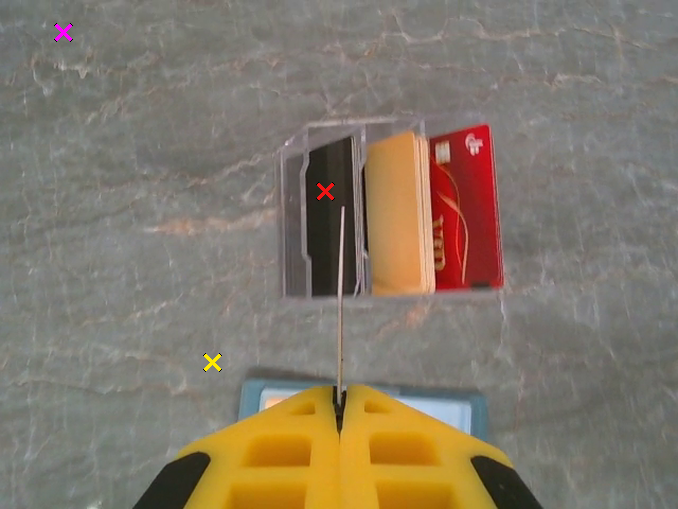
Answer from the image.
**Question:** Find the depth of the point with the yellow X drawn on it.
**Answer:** 0.262 m

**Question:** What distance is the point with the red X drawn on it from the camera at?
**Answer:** 0.241 m

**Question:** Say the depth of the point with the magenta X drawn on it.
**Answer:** 0.276 m

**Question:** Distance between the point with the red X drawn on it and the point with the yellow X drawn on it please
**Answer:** 0.128 m

